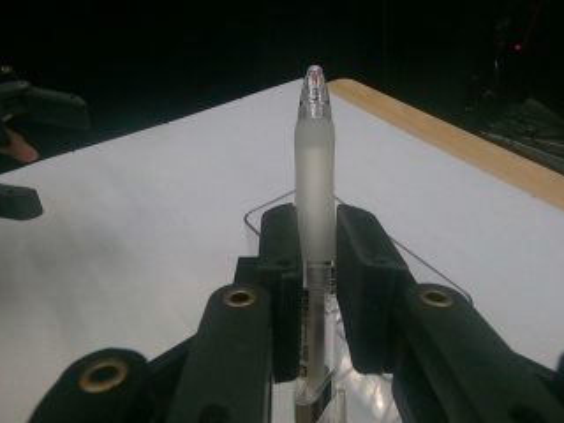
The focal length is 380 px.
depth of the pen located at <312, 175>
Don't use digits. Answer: Eighty-seven millimetres.
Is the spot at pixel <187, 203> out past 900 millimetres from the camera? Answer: No.
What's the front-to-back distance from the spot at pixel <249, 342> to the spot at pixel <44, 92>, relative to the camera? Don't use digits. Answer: Two hundred sixteen millimetres.
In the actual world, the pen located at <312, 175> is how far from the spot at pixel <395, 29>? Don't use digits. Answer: One thousand six hundred millimetres.
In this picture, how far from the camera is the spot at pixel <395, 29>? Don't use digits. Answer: One thousand four hundred sixty-six millimetres.
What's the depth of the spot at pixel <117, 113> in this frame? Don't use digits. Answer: Seven hundred seventy-five millimetres.
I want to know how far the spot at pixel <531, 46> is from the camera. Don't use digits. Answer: One thousand eight hundred twenty-six millimetres.
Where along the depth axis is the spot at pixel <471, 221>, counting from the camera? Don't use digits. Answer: Three hundred ninety millimetres.
